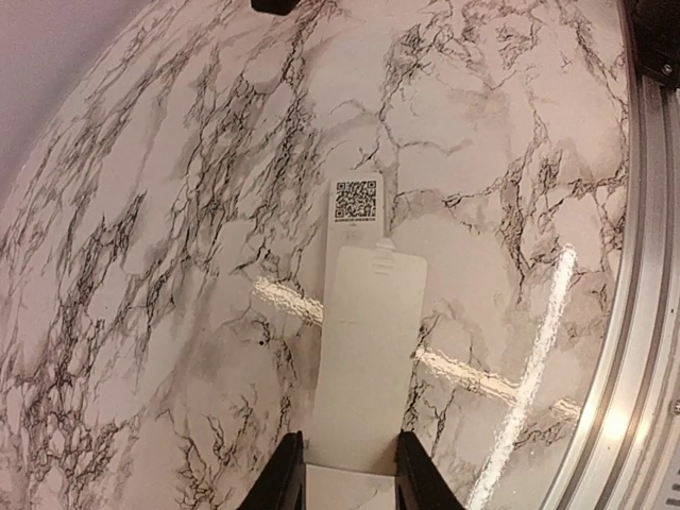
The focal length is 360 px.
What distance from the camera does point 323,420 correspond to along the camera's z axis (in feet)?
0.29

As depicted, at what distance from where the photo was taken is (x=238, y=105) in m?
0.30

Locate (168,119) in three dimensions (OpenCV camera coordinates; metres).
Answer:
(-0.182, -0.146, 0.317)

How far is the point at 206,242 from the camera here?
26.0cm

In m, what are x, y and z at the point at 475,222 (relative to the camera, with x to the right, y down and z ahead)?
(0.085, -0.026, 0.226)

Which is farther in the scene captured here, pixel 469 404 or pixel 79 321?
pixel 79 321

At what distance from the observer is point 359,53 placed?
0.29 meters

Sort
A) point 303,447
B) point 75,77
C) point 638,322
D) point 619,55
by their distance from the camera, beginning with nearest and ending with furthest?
point 303,447 → point 638,322 → point 619,55 → point 75,77

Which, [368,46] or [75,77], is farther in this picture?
[75,77]

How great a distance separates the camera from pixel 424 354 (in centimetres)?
20.7

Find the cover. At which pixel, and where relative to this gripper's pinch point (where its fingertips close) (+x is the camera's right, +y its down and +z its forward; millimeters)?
(367, 361), offset (4, -28, -4)

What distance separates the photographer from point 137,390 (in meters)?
0.23

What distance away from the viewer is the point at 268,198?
0.26 metres

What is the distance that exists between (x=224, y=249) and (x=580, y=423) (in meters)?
0.27

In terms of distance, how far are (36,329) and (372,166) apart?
372 millimetres

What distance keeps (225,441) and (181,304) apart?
0.10m

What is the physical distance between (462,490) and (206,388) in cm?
18.0

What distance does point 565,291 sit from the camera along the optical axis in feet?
0.66
